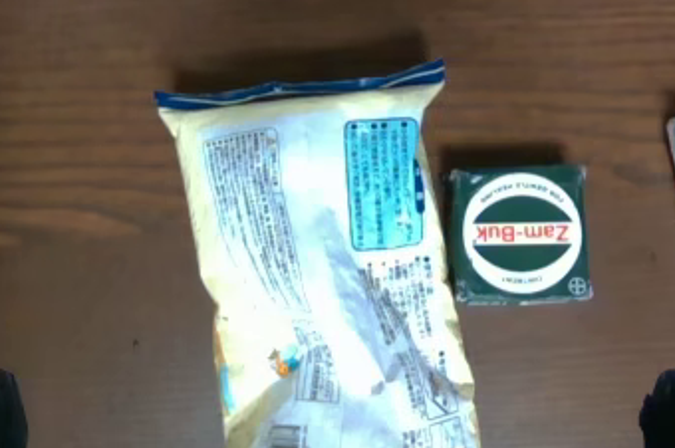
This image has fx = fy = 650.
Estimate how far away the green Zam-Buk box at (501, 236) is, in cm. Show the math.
Real span ≈ 6.2 cm
Opposite edges: (452, 239), (587, 232)
Span in pixels = sqrt((587 - 452)^2 + (239 - 232)^2) = 135 px
Distance from the camera = focal length * real span / span in pixels = 650 * 6.2 / 135 = 29.9 cm
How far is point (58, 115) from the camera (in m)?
0.33
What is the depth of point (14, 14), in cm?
33.5
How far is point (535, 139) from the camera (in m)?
0.33
